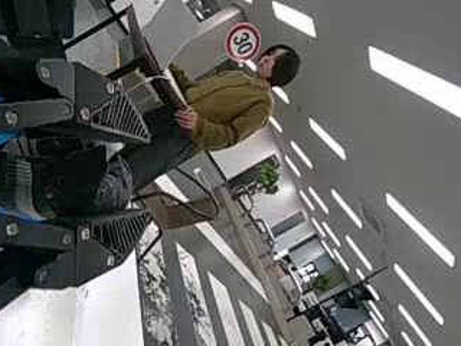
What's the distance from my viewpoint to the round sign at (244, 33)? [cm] about 372.4 centimeters
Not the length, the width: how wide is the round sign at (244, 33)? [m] about 0.420 meters
